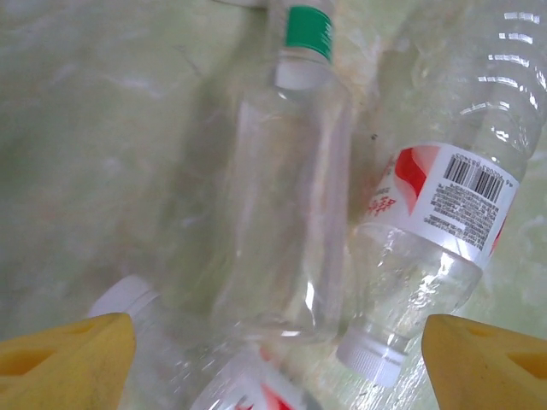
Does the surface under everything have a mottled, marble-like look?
Yes, it does.
How much distance separates the camera from the spot at [307, 21]? Roughly is fine.
~7 inches
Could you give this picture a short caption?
Empty bottles between yellow gripper fingers
Looking at this photo, what's the depth of the green-capped bottle at [291, 196]? Roughly is fine.
~9 inches
Along the viewing direction, how far away is the spot at [469, 241]? Roughly is fine.
~6 inches
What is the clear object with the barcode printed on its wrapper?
It's a clear plastic bottle with a label around it.
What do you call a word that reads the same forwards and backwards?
A palindrome
